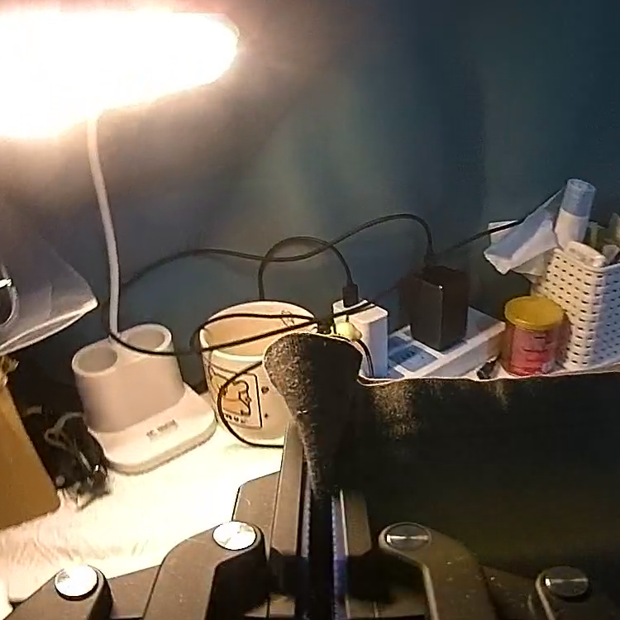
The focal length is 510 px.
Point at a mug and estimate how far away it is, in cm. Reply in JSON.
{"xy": [243, 397], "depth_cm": 38.5}
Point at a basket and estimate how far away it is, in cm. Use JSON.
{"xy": [602, 303], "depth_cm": 41.7}
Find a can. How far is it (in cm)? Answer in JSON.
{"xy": [532, 337], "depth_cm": 43.5}
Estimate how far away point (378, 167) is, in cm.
39.7
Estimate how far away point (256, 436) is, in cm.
39.9
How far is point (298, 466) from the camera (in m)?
0.101
